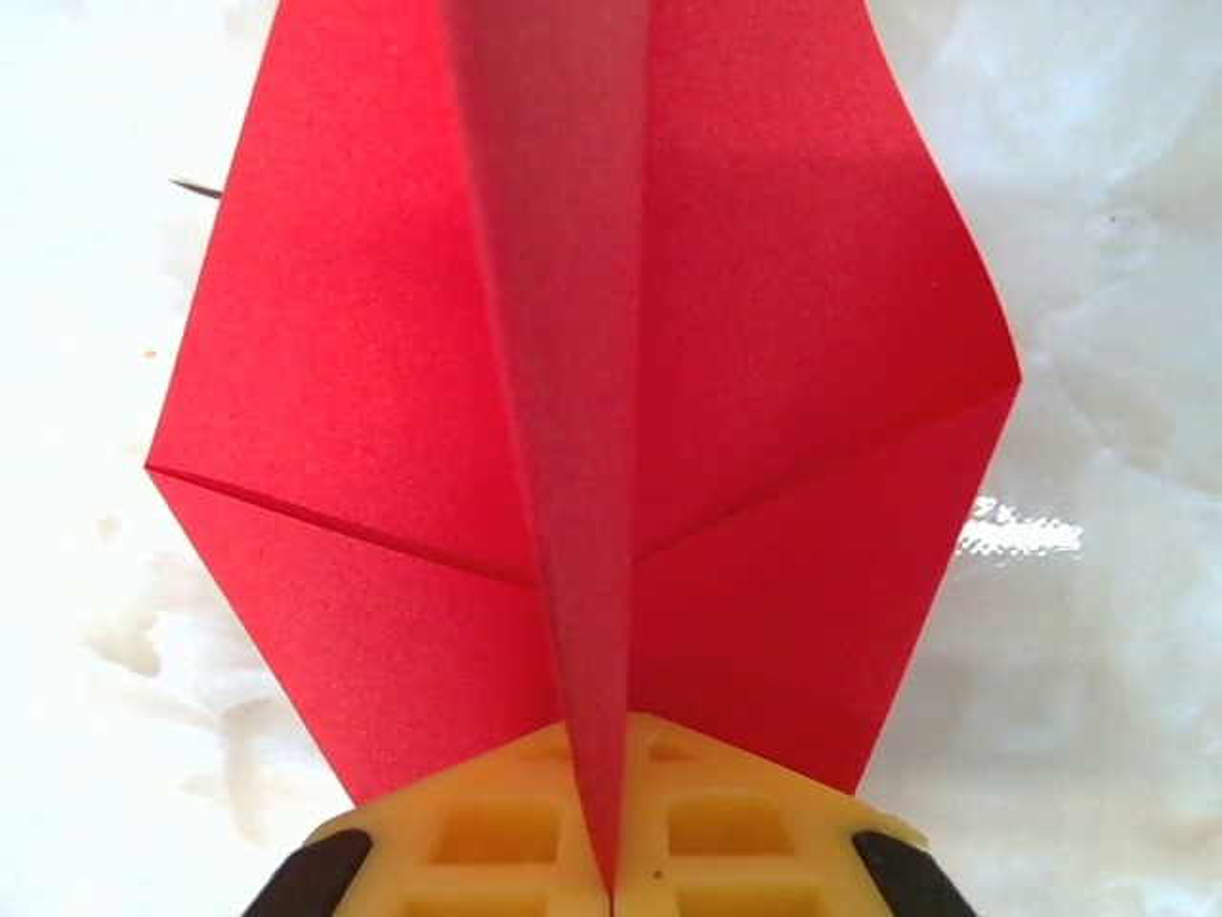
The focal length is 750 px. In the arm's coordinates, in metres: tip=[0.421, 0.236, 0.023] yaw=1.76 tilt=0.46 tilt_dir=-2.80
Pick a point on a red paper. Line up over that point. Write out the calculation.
Red paper: pixel (443, 390)
Going straight down, the gripper lands at: (623, 716)
Error right in the image ~ -0.023 m
Error up in the image ~ 0.045 m
Image right, in the arm's axes = (cos(yaw), sin(yaw)) = (cos(1.76), sin(1.76)) = (-0.188, 0.982)
Image up, in the arm's axes = (-sin(yaw), cos(yaw)) = (-0.982, -0.188)
Move = error right * image right + error up * image up = -0.023 * (-0.188, 0.982) + 0.045 * (-0.982, -0.188) = (-0.040, -0.031) m
Target = tip + move = (0.421, 0.236) + (-0.040, -0.031) = (0.381, 0.205) m
Length of the move = sqrt((-0.040)**2 + (-0.031)**2) = 0.051 m
Lined up already (within 0.02 m)? 0.051 >= 0.02, so no
